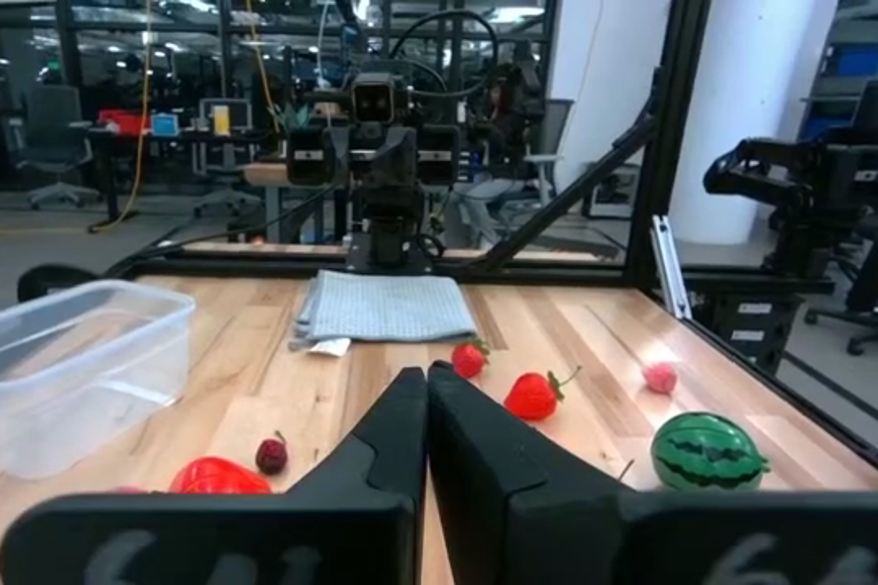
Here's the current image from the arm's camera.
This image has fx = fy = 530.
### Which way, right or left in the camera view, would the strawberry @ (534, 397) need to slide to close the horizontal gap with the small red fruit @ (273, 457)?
Left.

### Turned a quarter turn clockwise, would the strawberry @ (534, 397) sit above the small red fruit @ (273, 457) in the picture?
No.

